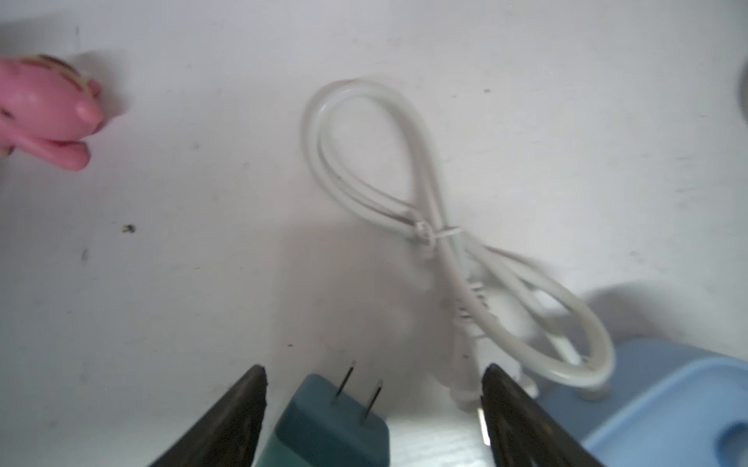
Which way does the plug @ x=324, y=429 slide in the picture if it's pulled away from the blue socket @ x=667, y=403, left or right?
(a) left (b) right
(a) left
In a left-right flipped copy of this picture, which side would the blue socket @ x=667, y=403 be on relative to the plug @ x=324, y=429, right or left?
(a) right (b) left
(b) left
